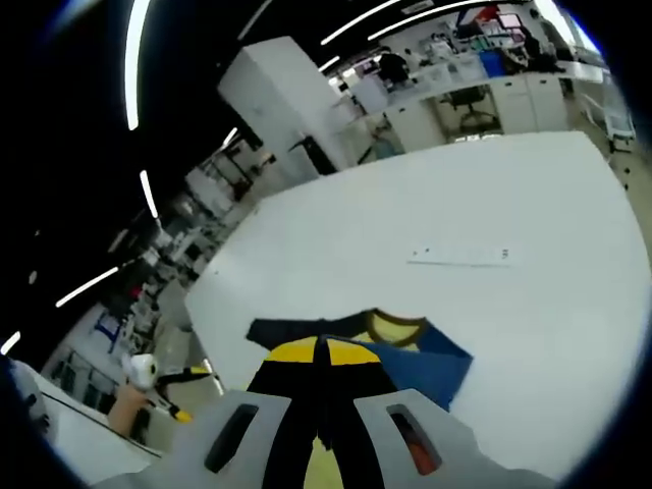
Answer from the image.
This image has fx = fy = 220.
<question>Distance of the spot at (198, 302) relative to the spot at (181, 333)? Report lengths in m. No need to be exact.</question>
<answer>Around 0.89 metres.</answer>
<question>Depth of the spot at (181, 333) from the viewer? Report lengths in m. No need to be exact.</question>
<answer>1.70 metres or so.</answer>
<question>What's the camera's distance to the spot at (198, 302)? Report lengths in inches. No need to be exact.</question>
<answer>It's roughly 49 inches from the lens.</answer>
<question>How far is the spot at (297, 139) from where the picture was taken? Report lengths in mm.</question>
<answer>Its depth is about 2743 millimetres.</answer>
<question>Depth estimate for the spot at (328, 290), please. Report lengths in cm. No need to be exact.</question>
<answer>61 centimetres from the camera.</answer>
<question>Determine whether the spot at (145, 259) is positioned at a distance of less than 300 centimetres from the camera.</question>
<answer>nope</answer>
